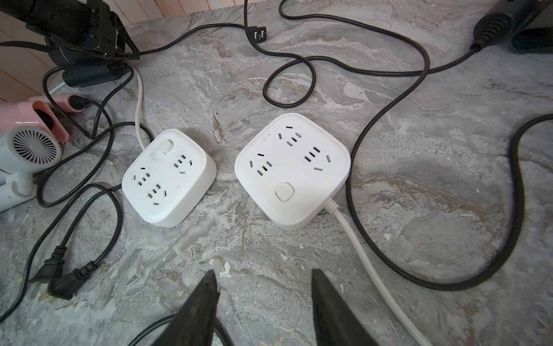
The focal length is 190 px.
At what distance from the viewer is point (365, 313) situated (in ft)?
0.517

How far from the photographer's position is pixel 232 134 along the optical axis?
10.54 inches

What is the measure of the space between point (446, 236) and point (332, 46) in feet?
0.858

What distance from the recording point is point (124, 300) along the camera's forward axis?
0.693 ft

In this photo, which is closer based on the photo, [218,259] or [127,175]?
[218,259]

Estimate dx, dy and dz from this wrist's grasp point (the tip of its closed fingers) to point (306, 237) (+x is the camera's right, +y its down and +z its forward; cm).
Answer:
(4.0, 1.2, 9.7)

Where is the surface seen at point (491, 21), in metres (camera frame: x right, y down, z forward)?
(0.243, -0.149, 0.207)

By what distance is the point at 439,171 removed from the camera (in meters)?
0.186

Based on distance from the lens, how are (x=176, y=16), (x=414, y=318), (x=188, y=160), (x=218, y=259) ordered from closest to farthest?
(x=414, y=318) < (x=218, y=259) < (x=188, y=160) < (x=176, y=16)

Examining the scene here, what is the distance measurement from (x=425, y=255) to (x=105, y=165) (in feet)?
1.382

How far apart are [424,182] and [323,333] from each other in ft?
0.578

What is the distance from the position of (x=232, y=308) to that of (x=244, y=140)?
0.177 metres

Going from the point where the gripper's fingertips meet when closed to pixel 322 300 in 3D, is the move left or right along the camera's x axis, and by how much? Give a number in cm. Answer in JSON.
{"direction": "right", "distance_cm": 2.2}

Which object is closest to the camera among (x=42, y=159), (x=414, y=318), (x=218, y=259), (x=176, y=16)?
(x=414, y=318)

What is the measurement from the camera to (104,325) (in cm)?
20.5

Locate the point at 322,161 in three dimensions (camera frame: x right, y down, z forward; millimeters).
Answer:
(55, -8, 187)

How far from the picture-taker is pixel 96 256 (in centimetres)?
24.3

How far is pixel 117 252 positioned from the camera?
23.8cm

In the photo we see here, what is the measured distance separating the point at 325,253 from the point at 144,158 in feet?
0.778

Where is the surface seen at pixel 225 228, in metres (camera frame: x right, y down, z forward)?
(-0.044, 0.060, 0.216)

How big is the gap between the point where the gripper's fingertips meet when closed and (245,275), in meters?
0.109

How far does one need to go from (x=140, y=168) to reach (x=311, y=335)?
0.813ft

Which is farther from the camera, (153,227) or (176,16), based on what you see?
(176,16)

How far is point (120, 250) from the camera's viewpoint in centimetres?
23.8

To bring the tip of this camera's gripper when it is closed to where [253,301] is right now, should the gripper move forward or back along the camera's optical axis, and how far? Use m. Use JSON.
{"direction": "forward", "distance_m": 0.086}

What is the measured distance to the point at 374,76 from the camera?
0.814ft

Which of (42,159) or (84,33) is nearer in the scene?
(84,33)
